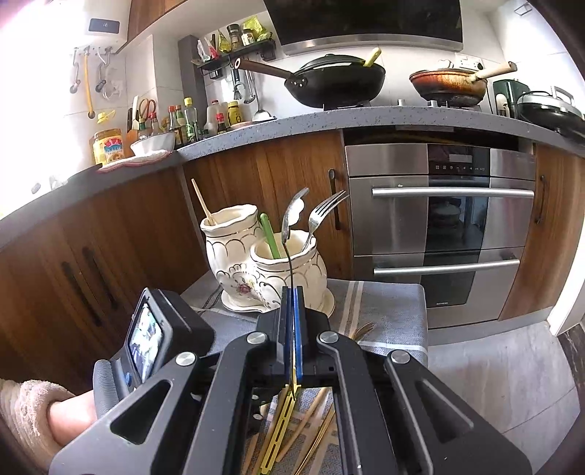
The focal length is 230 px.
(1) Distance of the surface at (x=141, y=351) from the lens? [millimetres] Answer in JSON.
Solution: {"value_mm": 111}
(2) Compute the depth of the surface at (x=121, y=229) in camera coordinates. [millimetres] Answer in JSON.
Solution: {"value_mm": 421}
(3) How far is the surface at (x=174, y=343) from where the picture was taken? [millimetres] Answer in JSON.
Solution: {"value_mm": 103}
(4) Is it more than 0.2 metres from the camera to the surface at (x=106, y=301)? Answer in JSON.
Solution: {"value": true}
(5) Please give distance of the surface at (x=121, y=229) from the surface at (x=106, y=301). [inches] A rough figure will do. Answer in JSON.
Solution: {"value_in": 7}
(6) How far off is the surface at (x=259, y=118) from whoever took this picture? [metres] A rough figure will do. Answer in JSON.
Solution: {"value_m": 1.00}
